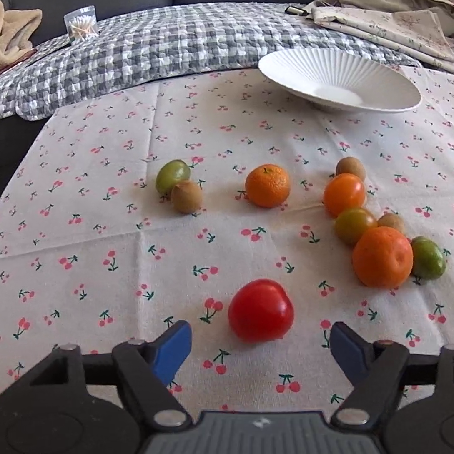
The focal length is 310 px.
(1) Give the depth of the red tomato @ 261,314 relative to the camera. Use centimetres. Leave out the unit.
Solution: 17.2
(2) Looking at the picture, what's the actual width of the red tomato @ 261,314? Use centimetres. Leave out the unit.
Solution: 3.8
(3) Estimate how far from the lens the orange tomato @ 344,192 is. Use centimetres. Leave out the unit.
Solution: 23.1
(4) Give the depth of the cherry-print cloth @ 83,258 relative to the camera. Use centimetres. Leave out the unit.
Solution: 22.1
